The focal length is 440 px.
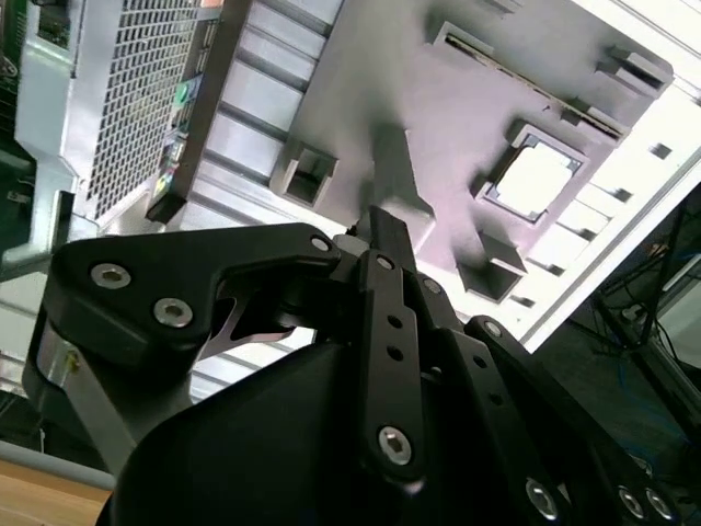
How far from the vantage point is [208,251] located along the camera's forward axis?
94 millimetres

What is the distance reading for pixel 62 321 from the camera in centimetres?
7.2

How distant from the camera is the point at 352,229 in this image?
16.1 cm

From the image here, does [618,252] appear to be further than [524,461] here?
Yes

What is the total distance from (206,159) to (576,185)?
0.941 ft

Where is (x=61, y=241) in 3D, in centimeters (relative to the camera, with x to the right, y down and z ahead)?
(-13.6, -0.8, 20.4)

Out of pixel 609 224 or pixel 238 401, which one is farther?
pixel 609 224

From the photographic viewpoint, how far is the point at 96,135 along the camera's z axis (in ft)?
0.60

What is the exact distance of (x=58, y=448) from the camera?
185.0 centimetres

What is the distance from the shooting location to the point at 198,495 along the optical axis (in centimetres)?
5.3

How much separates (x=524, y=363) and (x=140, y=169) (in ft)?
0.77

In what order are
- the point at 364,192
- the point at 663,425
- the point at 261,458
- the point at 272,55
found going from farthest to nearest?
the point at 663,425 > the point at 364,192 > the point at 272,55 > the point at 261,458

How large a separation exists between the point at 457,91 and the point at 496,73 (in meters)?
0.03

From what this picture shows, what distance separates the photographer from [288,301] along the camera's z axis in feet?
0.37

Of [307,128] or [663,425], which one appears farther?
[663,425]

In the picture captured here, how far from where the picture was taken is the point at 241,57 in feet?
0.98

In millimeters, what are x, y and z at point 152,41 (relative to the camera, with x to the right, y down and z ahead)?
(-89, -99, 196)

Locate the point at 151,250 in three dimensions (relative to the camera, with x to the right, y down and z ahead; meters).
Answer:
(-0.039, -0.002, 0.086)

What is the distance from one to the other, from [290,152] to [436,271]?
0.16 m

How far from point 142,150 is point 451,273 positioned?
25.7cm

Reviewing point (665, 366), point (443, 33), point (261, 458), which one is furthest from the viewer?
point (665, 366)

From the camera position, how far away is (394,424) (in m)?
0.07

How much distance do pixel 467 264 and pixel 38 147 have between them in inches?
12.11
